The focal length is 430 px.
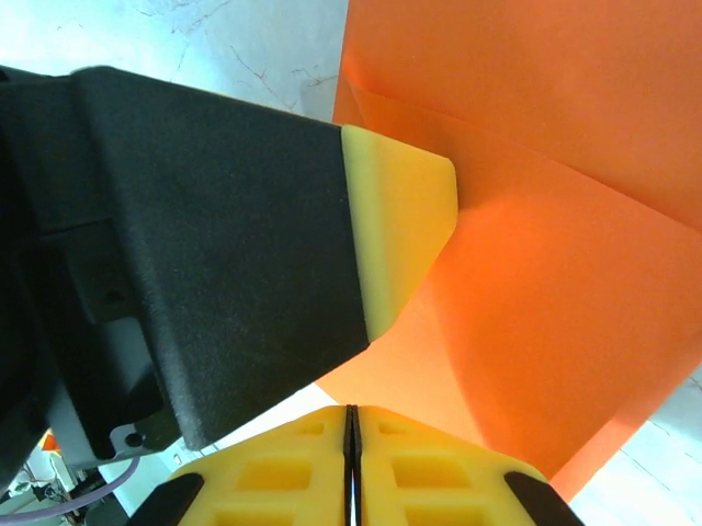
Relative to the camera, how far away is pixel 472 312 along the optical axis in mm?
107

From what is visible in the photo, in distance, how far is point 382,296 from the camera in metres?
0.070

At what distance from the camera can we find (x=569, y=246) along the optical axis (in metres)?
0.086

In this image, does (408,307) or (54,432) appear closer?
(54,432)

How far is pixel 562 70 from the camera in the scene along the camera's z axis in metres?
0.075

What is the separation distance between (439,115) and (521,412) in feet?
0.248

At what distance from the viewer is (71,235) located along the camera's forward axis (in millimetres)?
60

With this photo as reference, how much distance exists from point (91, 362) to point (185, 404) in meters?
0.025

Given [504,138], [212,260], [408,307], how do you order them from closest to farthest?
[212,260] < [504,138] < [408,307]

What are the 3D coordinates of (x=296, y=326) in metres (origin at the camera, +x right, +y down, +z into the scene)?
(-0.008, 0.009, 0.066)

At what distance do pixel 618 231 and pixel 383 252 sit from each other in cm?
4.6

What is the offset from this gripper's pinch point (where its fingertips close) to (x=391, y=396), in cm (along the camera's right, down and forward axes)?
(1.3, 0.8, 4.9)

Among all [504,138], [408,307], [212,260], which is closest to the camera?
[212,260]

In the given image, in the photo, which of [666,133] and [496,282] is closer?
[666,133]

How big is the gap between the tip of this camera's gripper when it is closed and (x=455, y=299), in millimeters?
41

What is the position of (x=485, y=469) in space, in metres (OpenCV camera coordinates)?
(0.020, 0.030, 0.062)

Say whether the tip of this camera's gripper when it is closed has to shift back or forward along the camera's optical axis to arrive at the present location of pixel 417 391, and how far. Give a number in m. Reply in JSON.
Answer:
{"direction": "forward", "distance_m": 0.039}

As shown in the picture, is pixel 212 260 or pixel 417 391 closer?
pixel 212 260

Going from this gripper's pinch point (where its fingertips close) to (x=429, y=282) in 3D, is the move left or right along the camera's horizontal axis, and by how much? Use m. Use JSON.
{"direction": "right", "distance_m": 0.020}

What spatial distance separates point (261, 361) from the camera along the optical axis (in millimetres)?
66

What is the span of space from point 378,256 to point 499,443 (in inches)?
3.11

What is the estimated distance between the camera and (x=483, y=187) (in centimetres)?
9.4

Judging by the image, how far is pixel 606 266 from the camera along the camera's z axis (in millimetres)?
82

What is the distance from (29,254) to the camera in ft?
0.207

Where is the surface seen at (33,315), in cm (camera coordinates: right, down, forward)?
(-4.8, 0.8, 6.5)

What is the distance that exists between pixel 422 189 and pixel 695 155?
4.3 cm
